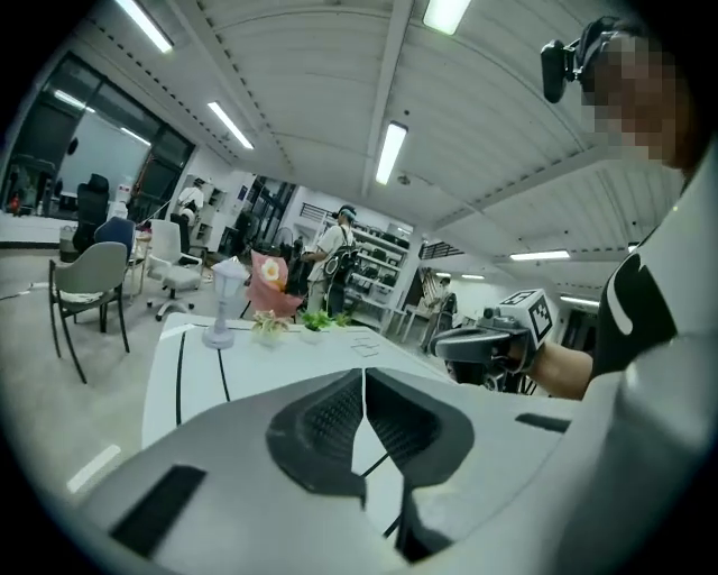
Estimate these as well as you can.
Give me the depth of the point at (249, 290). [m] Use a full sentence.

From the viewpoint of this photo, the point at (249, 290) is 1.93 m away.

ok so the point at (297, 199) and the point at (394, 249), which one is further away from the camera in this shot
Use a full sentence.

Between the point at (394, 249) and the point at (297, 199), the one that lies farther from the camera is the point at (297, 199).

Camera distance of the point at (405, 273)? [m] Use a full sentence.

From the viewpoint of this photo, the point at (405, 273) is 3.83 m away.

Quick sanity check: the point at (214, 258) more than 2 m out from the camera?

Yes.

Does the point at (470, 261) fall at a range of less than 3 m from the camera?

No.

Depth to the point at (450, 153), please. [m] Use a full sentence.

The camera depth at the point at (450, 153) is 1.73 m.

Estimate how far the point at (214, 258) lies from the point at (470, 261) in the physical scene. [m] Use a full sentence.

The distance of the point at (470, 261) from the point at (214, 258) is about 7.32 m.

